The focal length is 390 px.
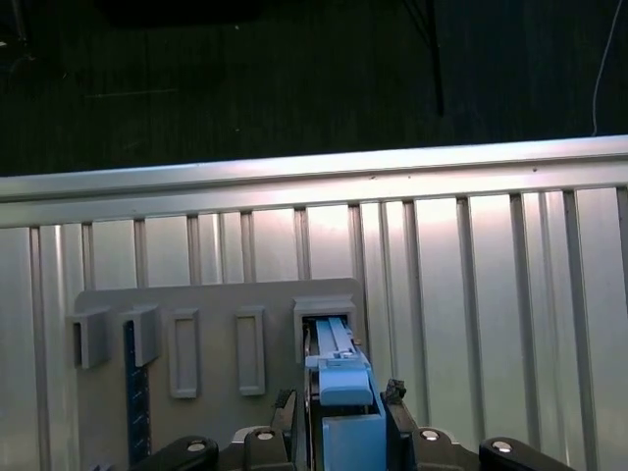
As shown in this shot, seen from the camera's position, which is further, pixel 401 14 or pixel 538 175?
pixel 401 14

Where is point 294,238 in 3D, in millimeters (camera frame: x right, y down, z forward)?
(-13, -1, 285)

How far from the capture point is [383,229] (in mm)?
286

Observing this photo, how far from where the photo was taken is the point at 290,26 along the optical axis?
1.084m

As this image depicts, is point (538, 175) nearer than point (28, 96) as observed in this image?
Yes

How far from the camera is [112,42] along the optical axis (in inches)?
42.48

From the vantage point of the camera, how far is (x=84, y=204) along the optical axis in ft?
0.932

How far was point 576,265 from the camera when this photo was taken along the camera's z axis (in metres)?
0.284

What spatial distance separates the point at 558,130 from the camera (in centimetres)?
108.1

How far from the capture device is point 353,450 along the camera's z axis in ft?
0.411

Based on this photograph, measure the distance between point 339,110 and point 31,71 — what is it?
2.848 ft

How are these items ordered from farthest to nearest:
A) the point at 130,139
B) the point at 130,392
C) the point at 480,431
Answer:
the point at 130,139 → the point at 480,431 → the point at 130,392

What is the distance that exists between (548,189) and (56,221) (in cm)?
36.4

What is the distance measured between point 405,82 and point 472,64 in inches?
7.91

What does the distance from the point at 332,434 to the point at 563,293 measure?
239mm

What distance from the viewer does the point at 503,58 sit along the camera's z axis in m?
1.093

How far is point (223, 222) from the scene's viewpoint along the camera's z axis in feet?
0.933

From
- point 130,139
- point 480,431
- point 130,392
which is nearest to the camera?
point 130,392

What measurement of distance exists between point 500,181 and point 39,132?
1.226 metres

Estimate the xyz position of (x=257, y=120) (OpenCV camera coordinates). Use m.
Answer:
(-0.152, -0.333, 1.071)

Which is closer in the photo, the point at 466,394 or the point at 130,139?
the point at 466,394

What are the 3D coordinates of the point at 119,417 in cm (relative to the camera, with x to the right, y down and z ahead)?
(-13.7, 12.5, 27.3)

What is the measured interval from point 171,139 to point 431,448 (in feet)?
3.627
